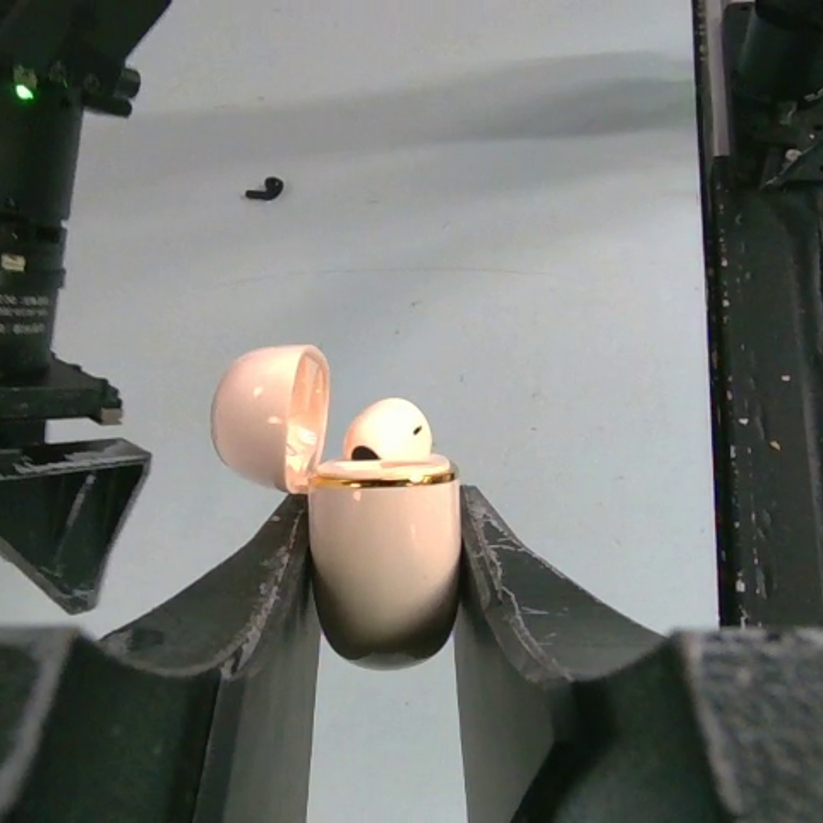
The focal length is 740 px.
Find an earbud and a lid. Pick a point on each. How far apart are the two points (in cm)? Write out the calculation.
Earbud: at (388, 436), depth ≈ 12.9 cm
Lid: at (271, 395), depth ≈ 10.7 cm
Difference across the image ≈ 1.8 cm
Depth difference = 12.9 - 10.7 = 2.2 cm
Straight-line distance = √(difference across the image² + depth difference²) = √(1.8² + 2.2²) = 2.8 cm
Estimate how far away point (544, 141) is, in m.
0.557
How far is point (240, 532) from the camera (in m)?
0.433
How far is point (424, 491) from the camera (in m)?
0.103
